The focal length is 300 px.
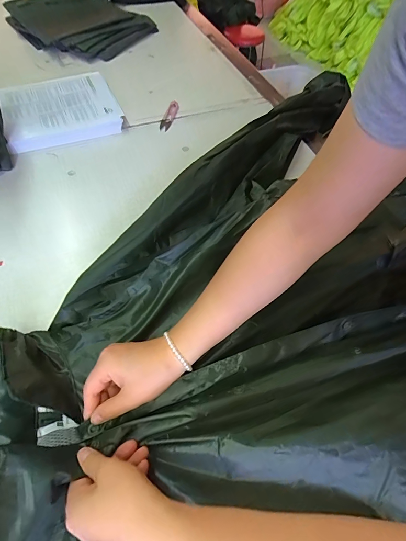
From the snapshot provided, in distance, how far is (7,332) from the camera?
349 mm

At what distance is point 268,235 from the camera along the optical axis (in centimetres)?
32.6

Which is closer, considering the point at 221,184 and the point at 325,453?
the point at 325,453

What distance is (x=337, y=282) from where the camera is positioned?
0.417 m

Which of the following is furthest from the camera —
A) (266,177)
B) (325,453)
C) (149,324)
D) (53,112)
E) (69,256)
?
(53,112)

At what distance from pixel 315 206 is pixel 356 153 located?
0.058 metres

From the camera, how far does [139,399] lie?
305 millimetres

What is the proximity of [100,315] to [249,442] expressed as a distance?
0.224 m

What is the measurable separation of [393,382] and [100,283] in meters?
0.382

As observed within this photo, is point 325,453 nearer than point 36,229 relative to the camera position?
Yes

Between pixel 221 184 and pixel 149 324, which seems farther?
pixel 221 184

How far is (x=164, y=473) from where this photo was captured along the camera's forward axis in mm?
309

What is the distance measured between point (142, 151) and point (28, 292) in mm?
342

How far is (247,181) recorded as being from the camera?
49.4cm

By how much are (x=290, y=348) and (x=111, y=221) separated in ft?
1.103

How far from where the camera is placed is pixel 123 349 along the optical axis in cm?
31.8

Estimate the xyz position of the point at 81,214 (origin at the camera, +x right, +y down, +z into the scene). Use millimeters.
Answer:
(-202, -94, 506)

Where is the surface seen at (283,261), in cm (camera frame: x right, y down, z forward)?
(8.7, -1.0, 33.1)

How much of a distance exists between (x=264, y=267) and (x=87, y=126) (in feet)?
1.621

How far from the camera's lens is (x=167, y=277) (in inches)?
15.71

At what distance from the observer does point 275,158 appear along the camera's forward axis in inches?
21.45

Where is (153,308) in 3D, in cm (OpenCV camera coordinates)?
(-6.3, 4.9, 38.5)

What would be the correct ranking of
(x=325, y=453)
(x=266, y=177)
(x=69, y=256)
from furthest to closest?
(x=266, y=177) > (x=69, y=256) > (x=325, y=453)
